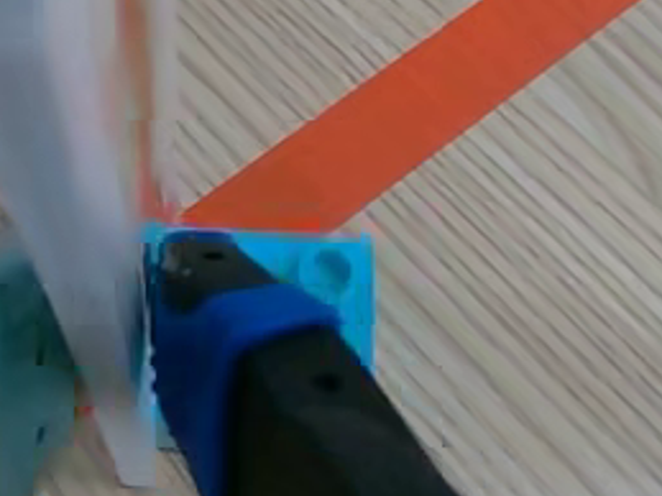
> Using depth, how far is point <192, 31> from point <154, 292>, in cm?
9.6cm.
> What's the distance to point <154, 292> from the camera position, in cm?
11.2cm.
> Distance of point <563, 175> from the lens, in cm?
18.8cm.
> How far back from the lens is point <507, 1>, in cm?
20.3cm.
